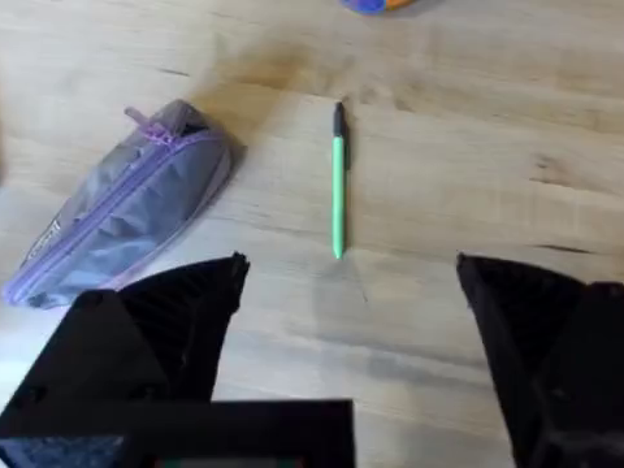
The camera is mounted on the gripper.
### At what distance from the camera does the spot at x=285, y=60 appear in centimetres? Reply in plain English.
It's roughly 46.3 centimetres from the lens.

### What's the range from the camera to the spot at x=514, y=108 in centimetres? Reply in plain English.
Close to 43.6 centimetres.

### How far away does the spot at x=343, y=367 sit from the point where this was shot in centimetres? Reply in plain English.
Around 43.8 centimetres.

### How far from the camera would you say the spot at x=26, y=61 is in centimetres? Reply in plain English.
Its depth is about 49.0 centimetres.

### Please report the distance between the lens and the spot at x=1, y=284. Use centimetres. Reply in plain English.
47.8 centimetres from the camera.

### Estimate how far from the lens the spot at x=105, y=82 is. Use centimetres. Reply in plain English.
48.0 centimetres, roughly.

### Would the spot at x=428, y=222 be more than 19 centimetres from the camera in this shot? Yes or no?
Yes.

